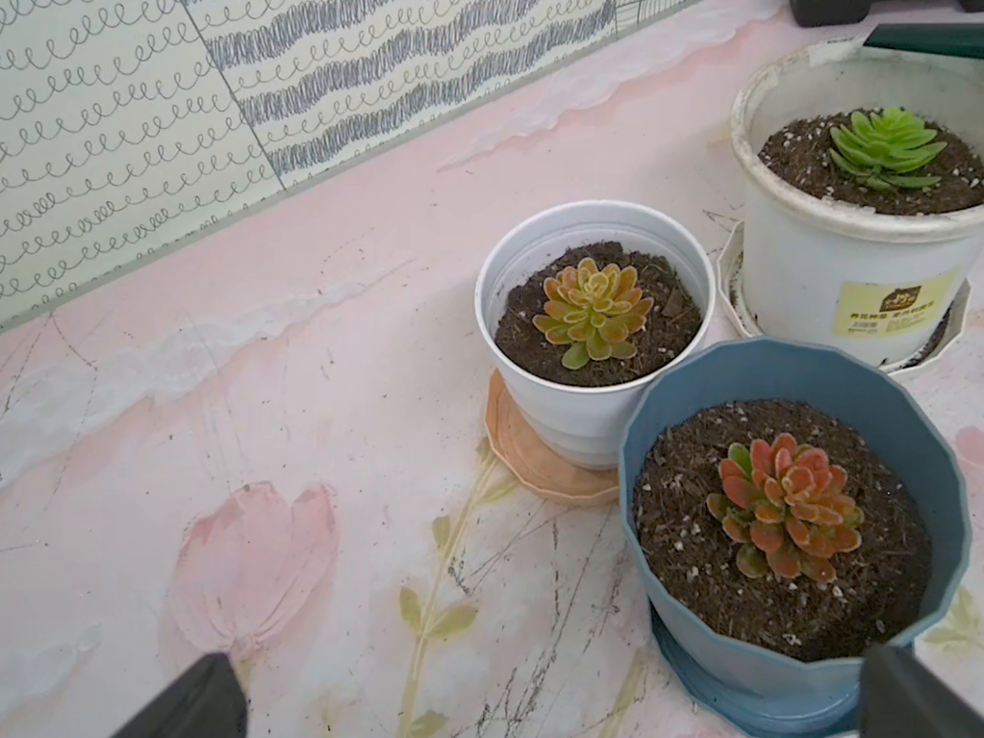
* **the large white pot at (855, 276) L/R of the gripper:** Right.
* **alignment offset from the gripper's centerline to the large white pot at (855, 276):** 6.6 in to the right, 2.1 in down.
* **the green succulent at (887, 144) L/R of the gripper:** Right.
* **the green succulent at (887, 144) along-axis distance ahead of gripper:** 12.4 in.
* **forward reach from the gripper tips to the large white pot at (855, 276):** 10.5 in.
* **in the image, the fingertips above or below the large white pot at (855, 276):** Below.
